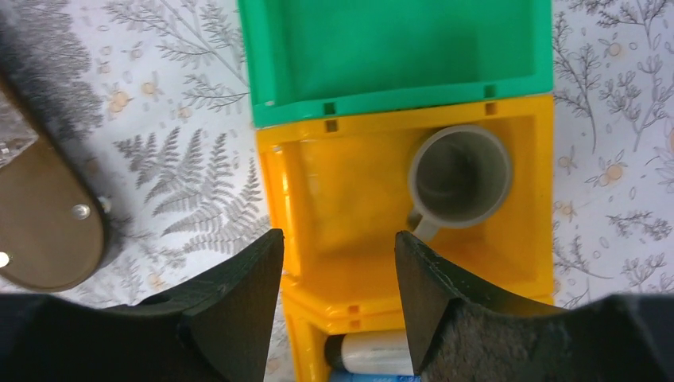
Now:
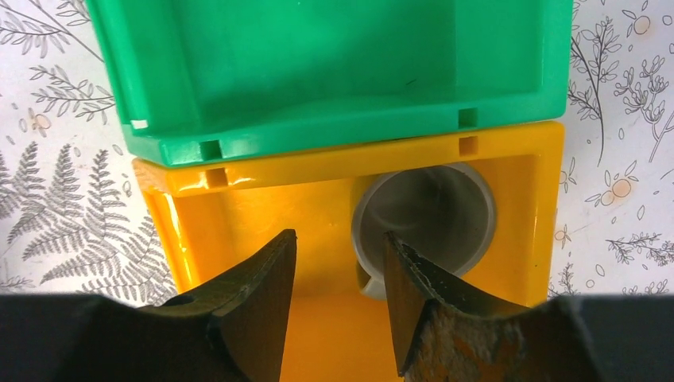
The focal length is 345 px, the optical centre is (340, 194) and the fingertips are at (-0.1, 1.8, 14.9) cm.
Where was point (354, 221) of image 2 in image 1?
[411, 172]
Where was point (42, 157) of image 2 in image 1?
[181, 138]
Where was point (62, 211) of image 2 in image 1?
[186, 179]
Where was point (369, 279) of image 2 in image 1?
[421, 219]
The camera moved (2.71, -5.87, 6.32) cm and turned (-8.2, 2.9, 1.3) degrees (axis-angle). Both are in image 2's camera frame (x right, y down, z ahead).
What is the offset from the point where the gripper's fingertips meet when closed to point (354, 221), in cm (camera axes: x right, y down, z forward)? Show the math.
In image 1: (411, 172)
Lens distortion: small
Corrected for the turn = (411, 172) rotated by (8.2, -2.9, -1.3) degrees = (393, 121)
Disparity in y = 121 - 221 = -100 px
Pixels from centre = 121 - 194 = -73 px
Depth = (focal length · move down - pixels from centre · move ahead) / disparity = (345 · (-5.87) - (-73) · 6.32) / (-100) = (-2025.15 - (-461.36)) / (-100) = -1563.79 / (-100) = 15.6 cm
Right of the camera = (x - centre x) · depth / focal length = (354 - 340) · 15.6 / 345 = 0.6 cm
Down from the camera = (y - centre y) · depth / focal length = (221 - 194) · 15.6 / 345 = 1.2 cm
Offset = (right, down, depth) - fingertips = (0.6, 1.2, 15.6) - (-0.1, 1.8, 14.9) = (0.7, -0.6, 0.7) cm
Between the fingers? maybe
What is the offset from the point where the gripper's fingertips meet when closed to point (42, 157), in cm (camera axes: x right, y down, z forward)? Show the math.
In image 1: (181, 138)
Lens distortion: small
Corrected for the turn = (181, 138) rotated by (8.2, -2.9, -1.3) degrees = (151, 88)
Disparity in x = 151 - 42 = 109 px
Pixels from centre = 151 - 340 = -189 px
Depth = (focal length · move right - pixels from centre · move ahead) / disparity = (345 · 2.71 - (-189) · 6.32) / 109 = (934.95 - (-1194.48)) / 109 = 2129.43 / 109 = 19.5 cm
Right of the camera ≈ -17.1 cm
Down from the camera ≈ -2.1 cm
Offset = (right, down, depth) - fingertips = (-17.1, -2.1, 19.5) - (-0.1, 1.8, 14.9) = (-17.0, -3.9, 4.6) cm
Between the fingers? no
